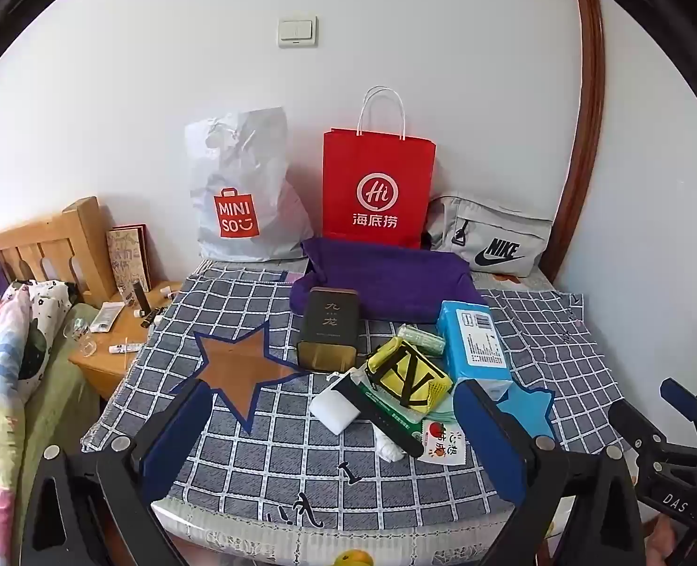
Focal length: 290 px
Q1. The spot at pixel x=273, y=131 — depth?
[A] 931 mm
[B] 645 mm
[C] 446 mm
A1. C

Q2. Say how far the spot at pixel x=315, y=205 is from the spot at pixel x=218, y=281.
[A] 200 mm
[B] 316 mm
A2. B

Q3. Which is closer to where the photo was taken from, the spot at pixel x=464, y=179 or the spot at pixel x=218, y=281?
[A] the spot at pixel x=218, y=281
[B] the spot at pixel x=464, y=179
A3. A

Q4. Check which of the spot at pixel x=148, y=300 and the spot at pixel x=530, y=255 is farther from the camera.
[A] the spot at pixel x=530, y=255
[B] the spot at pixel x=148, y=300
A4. B

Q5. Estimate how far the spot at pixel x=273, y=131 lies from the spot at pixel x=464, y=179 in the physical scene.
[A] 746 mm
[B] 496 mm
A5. B

